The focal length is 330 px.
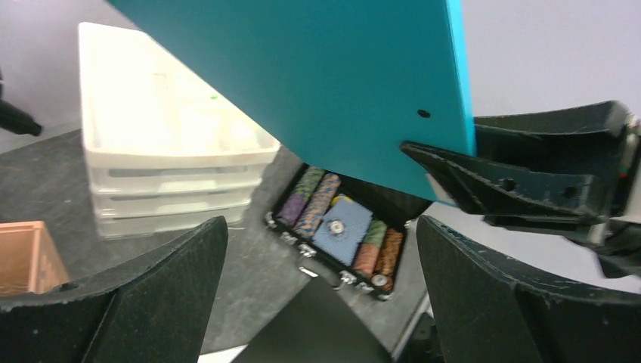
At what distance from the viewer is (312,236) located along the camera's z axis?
65.3cm

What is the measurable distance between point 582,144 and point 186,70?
0.45 m

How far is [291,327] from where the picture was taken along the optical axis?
0.57m

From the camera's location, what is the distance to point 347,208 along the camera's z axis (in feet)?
2.42

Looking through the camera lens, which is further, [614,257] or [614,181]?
[614,257]

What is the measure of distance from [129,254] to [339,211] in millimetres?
402

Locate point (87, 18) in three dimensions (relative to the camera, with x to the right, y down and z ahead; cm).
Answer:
(-36.3, -24.9, 49.2)

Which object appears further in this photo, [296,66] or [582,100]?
[582,100]

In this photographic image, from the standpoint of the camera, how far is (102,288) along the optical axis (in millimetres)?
72

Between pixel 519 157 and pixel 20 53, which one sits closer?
pixel 519 157

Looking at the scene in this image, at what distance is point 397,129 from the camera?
0.24m

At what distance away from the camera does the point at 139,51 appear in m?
0.43

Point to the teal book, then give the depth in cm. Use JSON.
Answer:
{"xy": [325, 83], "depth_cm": 23.1}

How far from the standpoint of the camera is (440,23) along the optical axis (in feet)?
0.47

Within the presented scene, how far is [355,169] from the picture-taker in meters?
0.36

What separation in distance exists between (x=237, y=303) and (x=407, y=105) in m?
0.47

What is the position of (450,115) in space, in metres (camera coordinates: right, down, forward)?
(0.075, -0.040, 0.195)

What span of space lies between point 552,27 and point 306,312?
0.64 m
